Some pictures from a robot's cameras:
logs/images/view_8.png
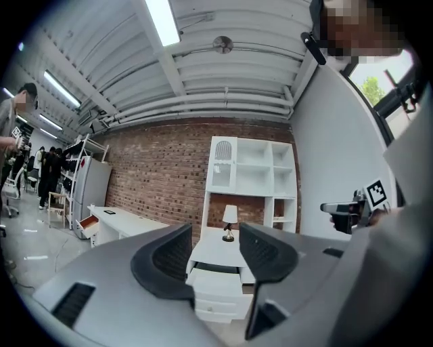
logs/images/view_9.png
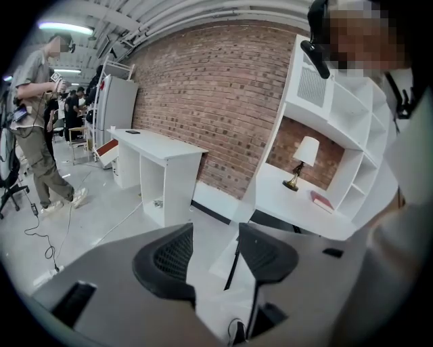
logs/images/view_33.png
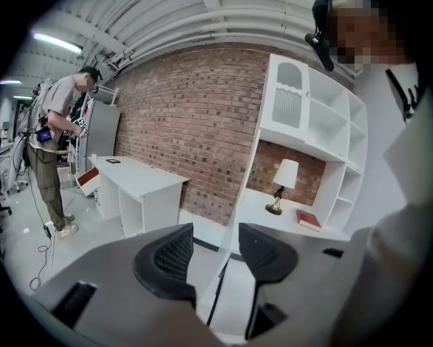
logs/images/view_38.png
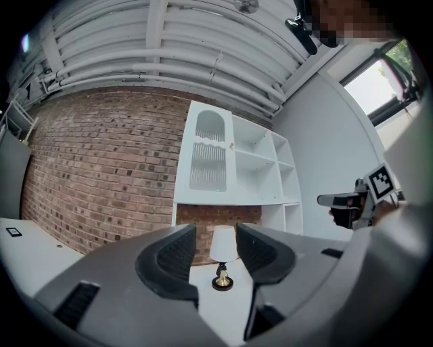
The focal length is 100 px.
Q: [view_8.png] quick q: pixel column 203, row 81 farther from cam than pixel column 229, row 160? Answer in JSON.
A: {"answer": true}
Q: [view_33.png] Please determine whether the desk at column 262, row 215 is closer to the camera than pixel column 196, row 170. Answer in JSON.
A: {"answer": true}
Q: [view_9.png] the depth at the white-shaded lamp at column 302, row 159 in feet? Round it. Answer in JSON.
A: {"answer_ft": 2}
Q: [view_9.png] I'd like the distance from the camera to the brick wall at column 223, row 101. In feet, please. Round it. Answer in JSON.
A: {"answer_ft": 3}
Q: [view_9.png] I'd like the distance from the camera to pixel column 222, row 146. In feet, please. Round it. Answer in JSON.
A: {"answer_ft": 3}
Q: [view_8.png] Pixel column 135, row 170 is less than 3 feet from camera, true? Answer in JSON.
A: {"answer": false}
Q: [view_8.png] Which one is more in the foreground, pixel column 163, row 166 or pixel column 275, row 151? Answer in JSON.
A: {"answer": "pixel column 275, row 151"}
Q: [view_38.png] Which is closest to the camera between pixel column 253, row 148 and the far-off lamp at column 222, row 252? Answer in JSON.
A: {"answer": "far-off lamp at column 222, row 252"}
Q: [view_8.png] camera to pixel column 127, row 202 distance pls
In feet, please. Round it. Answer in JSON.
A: {"answer_ft": 5}
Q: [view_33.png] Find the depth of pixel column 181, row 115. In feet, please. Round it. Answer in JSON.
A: {"answer_ft": 3}
